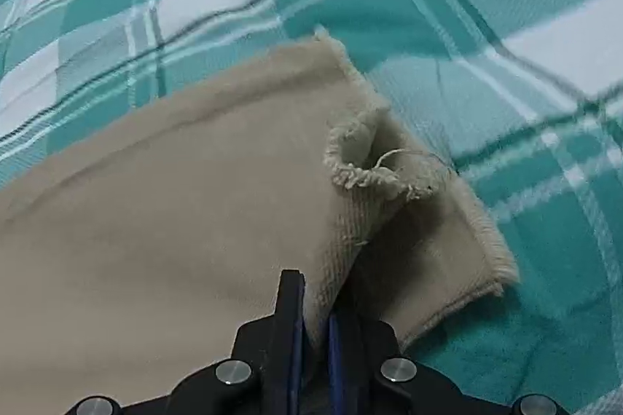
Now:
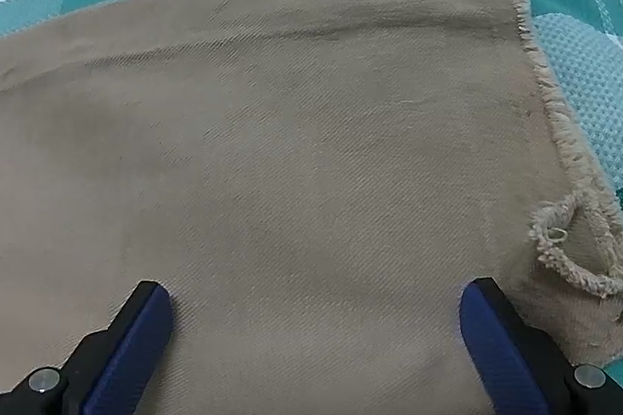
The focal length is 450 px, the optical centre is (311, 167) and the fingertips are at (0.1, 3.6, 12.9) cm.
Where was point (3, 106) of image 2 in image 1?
[11, 230]
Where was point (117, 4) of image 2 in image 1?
[84, 142]
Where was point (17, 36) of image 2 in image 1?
[18, 180]
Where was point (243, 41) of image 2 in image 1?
[151, 138]
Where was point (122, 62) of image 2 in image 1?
[80, 175]
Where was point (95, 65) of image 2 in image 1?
[66, 182]
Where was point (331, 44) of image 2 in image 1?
[210, 123]
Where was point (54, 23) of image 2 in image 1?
[42, 164]
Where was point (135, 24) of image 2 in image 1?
[91, 149]
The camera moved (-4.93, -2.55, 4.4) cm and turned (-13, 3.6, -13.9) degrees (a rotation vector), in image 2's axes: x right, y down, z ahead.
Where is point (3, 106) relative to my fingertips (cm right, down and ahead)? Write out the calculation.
Match in image 1: (11, 230)
Lens distortion: too large to triangulate
Estimated depth ≈ 15.0 cm
Right of the camera ≈ -12.5 cm
Down from the camera ≈ -2.5 cm
Offset = (right, down, depth) - fingertips = (-12.5, -2.5, 15.0) - (0.1, 3.6, 12.9) = (-12.6, -6.1, 2.1) cm
Between the fingers? no
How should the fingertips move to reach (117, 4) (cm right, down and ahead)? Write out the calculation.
Match in image 1: (84, 142)
Lens distortion: too large to triangulate
Estimated depth ≈ 15.1 cm
Right of the camera ≈ -7.4 cm
Down from the camera ≈ -6.2 cm
Offset = (right, down, depth) - fingertips = (-7.4, -6.2, 15.1) - (0.1, 3.6, 12.9) = (-7.5, -9.8, 2.2) cm
Between the fingers? no
